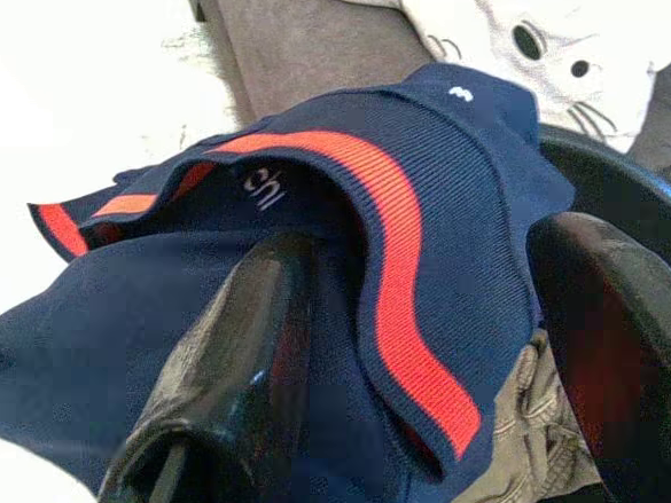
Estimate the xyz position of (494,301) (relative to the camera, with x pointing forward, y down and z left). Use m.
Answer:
(0.107, 0.012, -0.037)

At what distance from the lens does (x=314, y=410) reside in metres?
0.092

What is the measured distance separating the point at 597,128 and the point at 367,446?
558 mm

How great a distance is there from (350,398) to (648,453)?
0.050m

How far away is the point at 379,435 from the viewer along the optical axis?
0.092 m

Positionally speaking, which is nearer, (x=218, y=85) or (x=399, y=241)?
(x=399, y=241)

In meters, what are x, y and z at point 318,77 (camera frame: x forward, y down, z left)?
(0.611, -0.229, 0.023)

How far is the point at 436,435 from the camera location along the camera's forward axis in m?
0.094

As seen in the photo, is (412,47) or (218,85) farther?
(218,85)

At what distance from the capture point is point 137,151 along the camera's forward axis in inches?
35.89

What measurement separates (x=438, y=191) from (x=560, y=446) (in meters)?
0.252

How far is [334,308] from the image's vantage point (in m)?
0.098

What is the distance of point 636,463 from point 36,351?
133 mm

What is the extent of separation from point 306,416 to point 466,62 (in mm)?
548

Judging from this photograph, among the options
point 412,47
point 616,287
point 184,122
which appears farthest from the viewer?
point 184,122

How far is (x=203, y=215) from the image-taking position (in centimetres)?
12.7

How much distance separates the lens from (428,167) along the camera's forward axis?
0.102 metres

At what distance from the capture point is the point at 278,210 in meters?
0.117

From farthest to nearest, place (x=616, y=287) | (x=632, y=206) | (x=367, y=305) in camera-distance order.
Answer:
(x=632, y=206), (x=367, y=305), (x=616, y=287)

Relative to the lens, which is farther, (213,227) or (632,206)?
(632,206)

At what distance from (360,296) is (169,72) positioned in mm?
1055

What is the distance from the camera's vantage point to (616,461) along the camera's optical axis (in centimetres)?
6.8

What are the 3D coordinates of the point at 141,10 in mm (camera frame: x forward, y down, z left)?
(1033, -533, 429)
